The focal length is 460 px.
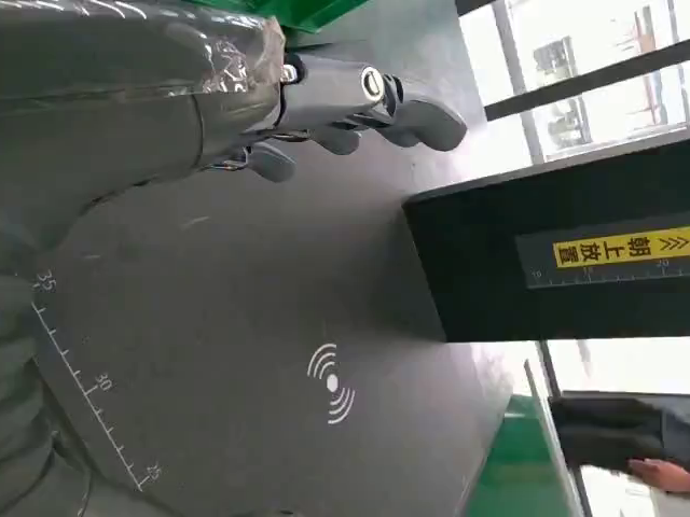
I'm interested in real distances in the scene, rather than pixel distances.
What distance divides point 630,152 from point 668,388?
259.6cm

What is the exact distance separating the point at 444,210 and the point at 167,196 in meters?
0.245

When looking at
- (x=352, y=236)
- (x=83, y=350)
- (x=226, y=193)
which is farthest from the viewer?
(x=352, y=236)

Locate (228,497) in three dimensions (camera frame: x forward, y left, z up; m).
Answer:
(0.224, 0.057, -0.117)

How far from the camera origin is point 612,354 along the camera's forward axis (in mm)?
2483

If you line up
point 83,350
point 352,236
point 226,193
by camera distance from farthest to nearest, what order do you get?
point 352,236
point 226,193
point 83,350

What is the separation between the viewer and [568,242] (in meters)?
0.349

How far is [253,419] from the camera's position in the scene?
24.5 centimetres

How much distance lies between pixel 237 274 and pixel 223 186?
0.048m

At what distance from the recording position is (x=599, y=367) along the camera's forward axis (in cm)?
253.8

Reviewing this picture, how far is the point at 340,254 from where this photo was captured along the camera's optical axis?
0.332 metres

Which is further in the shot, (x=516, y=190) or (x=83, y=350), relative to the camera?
(x=516, y=190)

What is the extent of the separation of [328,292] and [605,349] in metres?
2.668

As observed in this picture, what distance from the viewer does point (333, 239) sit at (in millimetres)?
328

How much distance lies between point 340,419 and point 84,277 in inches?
7.39

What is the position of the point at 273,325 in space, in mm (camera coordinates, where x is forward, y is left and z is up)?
(267, 41, -39)

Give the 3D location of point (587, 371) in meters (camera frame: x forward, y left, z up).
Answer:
(2.588, -1.376, -0.641)

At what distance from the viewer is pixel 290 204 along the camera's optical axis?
0.294 metres

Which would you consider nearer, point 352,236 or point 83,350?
point 83,350

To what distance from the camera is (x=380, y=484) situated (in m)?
0.335

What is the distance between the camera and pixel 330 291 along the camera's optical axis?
31.6cm

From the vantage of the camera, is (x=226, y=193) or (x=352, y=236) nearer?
(x=226, y=193)

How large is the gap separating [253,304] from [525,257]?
0.229m
